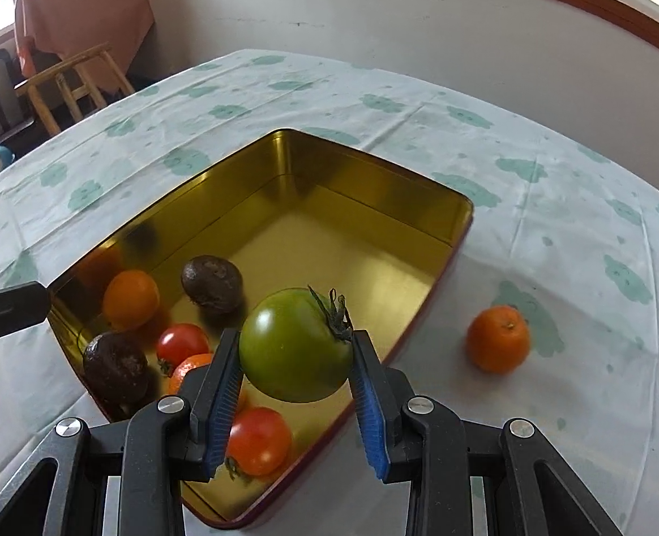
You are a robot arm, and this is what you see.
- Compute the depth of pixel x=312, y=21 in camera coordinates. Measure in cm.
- about 102.4 centimeters
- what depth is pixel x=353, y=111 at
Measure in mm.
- about 410 millimeters
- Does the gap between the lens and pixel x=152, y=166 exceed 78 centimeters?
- no
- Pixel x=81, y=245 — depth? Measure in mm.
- about 251 millimeters
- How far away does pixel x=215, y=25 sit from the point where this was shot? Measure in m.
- about 1.319 meters
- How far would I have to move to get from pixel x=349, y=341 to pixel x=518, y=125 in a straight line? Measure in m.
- about 0.466 meters
